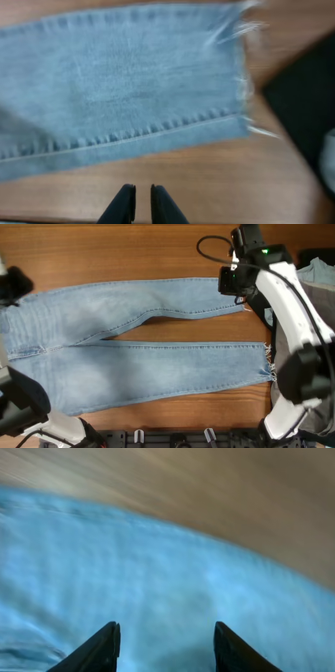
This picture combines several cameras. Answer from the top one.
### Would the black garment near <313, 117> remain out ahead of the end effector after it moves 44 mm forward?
yes

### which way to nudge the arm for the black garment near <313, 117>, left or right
Right!

